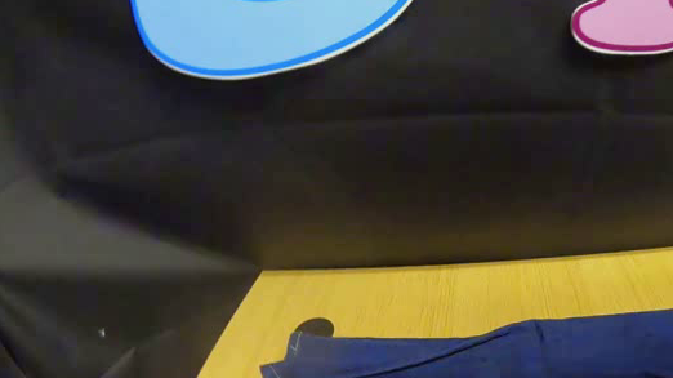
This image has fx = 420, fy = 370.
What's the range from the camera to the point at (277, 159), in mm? 460 mm from the camera.
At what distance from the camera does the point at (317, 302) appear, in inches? Somewhere near 22.9 in.
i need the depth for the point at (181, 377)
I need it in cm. I'd say 63.6 cm.
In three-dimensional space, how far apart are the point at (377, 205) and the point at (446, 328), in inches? About 7.5 in apart.
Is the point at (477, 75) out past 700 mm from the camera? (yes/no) no
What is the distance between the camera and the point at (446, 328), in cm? Roughly 46.4 cm from the viewpoint.
